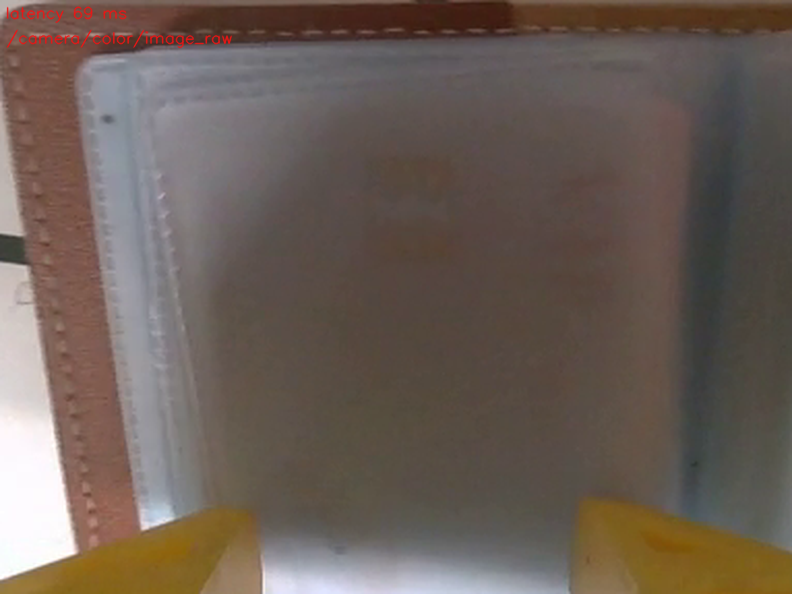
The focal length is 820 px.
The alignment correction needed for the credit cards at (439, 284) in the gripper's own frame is 0.3 cm to the right and 2.9 cm up.
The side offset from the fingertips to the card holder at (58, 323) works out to 4.5 cm to the left.
